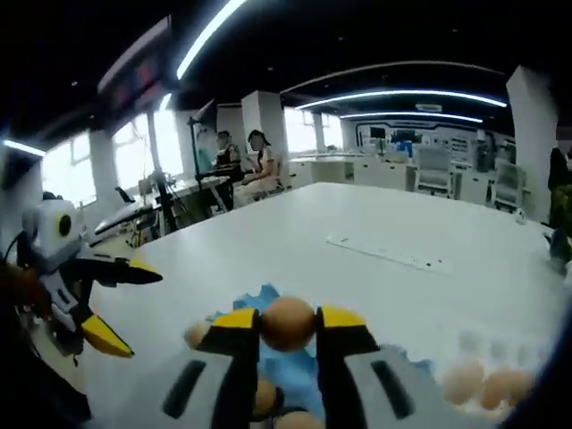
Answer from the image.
Operator: Give me the depth of the spot at pixel (296,121). (in m) Reply in plain English.
Robot: About 5.3 metres.
Operator: How far off is the spot at pixel (256,139) from whoever took this picture in m? Reply in plain English.
Robot: I'd estimate 2.1 metres.
Operator: I wonder if the spot at pixel (158,270) is further away from the camera than the spot at pixel (238,180). Return a boolean.
Robot: false
Operator: How far does the camera sit from the spot at pixel (262,190) in m? Reply in plain English.
Robot: Roughly 2.2 metres.
